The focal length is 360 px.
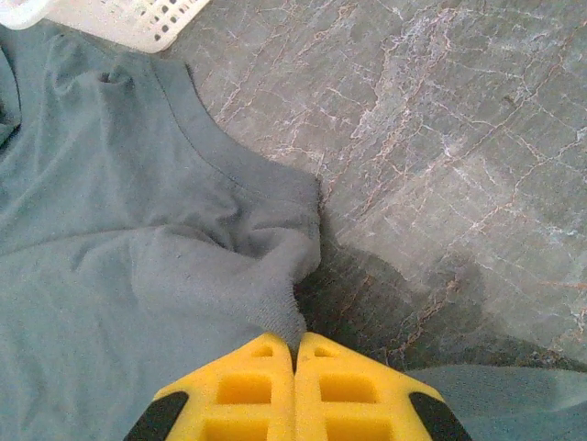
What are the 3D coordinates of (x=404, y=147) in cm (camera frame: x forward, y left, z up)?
(21.4, -6.4, 4.2)

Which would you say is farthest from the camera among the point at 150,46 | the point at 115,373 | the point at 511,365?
the point at 150,46

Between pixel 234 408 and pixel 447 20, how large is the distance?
0.783 ft

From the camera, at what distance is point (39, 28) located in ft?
1.25

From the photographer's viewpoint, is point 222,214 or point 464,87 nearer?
point 464,87

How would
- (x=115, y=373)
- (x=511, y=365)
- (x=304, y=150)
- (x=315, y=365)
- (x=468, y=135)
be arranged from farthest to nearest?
(x=115, y=373), (x=304, y=150), (x=468, y=135), (x=511, y=365), (x=315, y=365)

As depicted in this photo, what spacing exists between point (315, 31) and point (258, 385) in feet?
0.79

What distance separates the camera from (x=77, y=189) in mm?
320

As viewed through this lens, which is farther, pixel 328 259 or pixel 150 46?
pixel 150 46

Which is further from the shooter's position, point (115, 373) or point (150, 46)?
point (150, 46)

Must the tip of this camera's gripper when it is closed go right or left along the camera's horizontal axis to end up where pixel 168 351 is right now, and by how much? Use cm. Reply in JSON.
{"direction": "left", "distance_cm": 8.6}

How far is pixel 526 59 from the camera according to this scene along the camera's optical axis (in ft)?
0.64

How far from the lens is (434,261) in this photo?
198mm

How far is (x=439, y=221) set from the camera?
0.656 feet

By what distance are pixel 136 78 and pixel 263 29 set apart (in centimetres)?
12.4

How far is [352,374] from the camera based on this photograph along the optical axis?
0.233 feet

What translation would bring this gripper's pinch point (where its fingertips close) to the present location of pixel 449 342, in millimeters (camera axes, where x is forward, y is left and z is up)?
(96, -81, -31)

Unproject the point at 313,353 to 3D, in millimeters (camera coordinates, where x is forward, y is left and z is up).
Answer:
(80, -4, -30)

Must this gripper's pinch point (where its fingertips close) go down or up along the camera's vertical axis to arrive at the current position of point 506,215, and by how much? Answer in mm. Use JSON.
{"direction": "up", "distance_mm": 36}

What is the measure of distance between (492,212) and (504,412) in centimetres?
9.8

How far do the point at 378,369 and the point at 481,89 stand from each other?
0.617ft

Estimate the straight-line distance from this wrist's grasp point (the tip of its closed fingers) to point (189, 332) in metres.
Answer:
0.15

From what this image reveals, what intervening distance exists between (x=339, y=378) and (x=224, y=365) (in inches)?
0.93

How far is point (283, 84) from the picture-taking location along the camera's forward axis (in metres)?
0.25

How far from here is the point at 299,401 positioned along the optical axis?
2.44 inches

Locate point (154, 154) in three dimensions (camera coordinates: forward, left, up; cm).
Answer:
(28.9, 11.6, 5.1)

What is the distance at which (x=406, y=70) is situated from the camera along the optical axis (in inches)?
8.67
